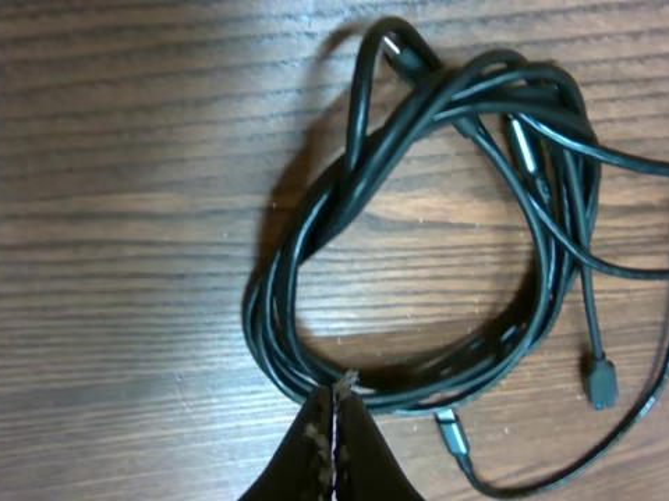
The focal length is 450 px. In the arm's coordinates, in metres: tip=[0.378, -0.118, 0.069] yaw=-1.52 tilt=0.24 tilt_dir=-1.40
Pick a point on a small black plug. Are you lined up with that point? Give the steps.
Small black plug: pixel (601, 388)
Where the gripper would land: (296, 280)
Gap right in the image ≈ 0.152 m
Gap up in the image ≈ -0.084 m
Image right, in the arm's axes = (cos(yaw), sin(yaw)) = (cos(-1.52), sin(-1.52)) = (0.051, -0.999)
Image up, in the arm's axes = (-sin(yaw), cos(yaw)) = (0.999, 0.051)
Move = gap right × image right + gap up × image up = 0.152 × (0.051, -0.999) + (-0.084) × (0.999, 0.051) = (-0.076, -0.156) m
New position = tip + move = (0.378, -0.118) + (-0.076, -0.156) = (0.302, -0.274) m
Distance to move = √((-0.076)² + (-0.156)²) = 0.174 m
Lined up (within 0.02 m)? 0.174 ≥ 0.02, so no
